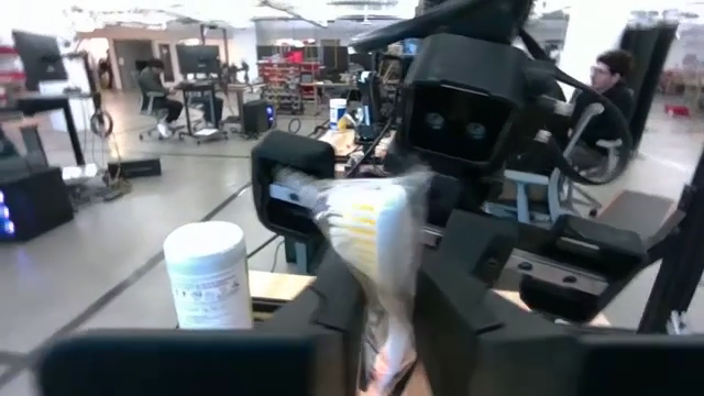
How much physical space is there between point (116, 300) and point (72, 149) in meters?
2.473

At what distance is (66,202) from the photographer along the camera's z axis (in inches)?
114.92

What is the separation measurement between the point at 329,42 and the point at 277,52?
765mm

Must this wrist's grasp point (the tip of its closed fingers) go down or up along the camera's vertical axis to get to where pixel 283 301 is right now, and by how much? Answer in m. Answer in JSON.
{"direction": "down", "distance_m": 0.173}

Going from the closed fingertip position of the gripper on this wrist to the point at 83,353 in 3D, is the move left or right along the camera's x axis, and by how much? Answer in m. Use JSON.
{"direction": "left", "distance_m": 0.037}

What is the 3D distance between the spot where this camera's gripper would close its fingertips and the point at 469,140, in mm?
82

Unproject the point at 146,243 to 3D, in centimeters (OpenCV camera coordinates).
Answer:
(-156.4, 32.1, 267.0)

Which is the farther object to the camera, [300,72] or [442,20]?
[300,72]

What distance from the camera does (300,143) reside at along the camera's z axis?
0.179m

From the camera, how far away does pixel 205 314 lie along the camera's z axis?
19.02 inches

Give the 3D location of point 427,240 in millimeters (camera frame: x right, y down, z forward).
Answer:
(34, 18, 167)

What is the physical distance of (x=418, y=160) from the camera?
176 mm

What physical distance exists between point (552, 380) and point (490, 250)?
11.5 centimetres

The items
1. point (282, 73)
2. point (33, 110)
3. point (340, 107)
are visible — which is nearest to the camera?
point (340, 107)

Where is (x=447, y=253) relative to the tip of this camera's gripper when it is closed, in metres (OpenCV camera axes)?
(0.029, 0.003, 0.041)

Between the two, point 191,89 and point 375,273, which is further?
point 191,89

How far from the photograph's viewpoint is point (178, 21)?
4.724 meters

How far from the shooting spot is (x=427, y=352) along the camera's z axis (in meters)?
0.086

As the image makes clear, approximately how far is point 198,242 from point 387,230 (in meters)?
0.460

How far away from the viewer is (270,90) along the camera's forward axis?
207.46 inches

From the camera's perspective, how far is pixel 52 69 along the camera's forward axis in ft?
10.523

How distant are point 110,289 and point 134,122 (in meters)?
3.574

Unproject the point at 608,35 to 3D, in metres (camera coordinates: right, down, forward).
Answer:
(3.236, -2.102, 4.478)

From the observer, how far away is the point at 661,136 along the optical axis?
511.2 cm

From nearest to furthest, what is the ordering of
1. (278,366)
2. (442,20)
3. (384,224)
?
(278,366) → (384,224) → (442,20)

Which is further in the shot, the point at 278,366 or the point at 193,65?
the point at 193,65

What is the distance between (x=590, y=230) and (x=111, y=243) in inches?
125.02
